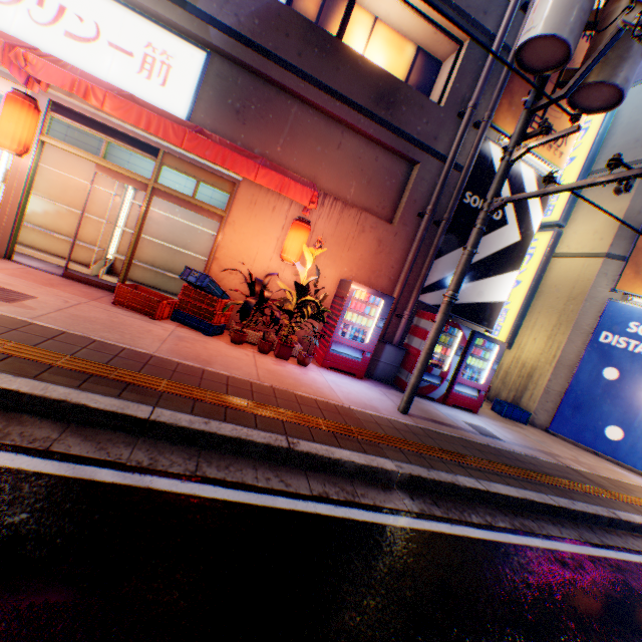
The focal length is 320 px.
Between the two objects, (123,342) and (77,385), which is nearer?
(77,385)

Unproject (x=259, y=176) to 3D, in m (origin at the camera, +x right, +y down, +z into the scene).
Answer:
(-1.17, -2.74, 6.08)

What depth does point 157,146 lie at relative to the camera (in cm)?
652

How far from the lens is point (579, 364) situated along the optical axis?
9711mm

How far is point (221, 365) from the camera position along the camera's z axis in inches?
196

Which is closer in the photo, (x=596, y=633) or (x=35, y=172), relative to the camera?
(x=596, y=633)

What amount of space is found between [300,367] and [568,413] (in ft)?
28.6

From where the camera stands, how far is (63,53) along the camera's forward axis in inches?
235

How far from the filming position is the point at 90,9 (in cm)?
594

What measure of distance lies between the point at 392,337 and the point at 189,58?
7.62 m

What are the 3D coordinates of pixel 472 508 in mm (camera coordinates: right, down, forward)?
(1875, 2308, 3961)

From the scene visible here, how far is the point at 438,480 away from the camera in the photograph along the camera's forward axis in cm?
392

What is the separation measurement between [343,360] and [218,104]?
6.13 meters

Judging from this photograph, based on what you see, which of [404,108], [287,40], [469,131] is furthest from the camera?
[469,131]

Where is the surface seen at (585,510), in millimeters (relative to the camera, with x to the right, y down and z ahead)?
(3921, 2805, 4762)

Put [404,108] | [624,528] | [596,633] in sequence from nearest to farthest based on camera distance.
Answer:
[596,633]
[624,528]
[404,108]

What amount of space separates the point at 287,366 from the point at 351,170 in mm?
4956

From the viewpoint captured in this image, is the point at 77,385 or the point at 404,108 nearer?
the point at 77,385

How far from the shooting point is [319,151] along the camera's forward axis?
7.48 metres

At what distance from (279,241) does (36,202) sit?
587 centimetres

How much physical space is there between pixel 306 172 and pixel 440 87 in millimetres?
4246

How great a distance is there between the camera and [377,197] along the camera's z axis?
8.02 meters

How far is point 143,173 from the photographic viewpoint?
320 inches
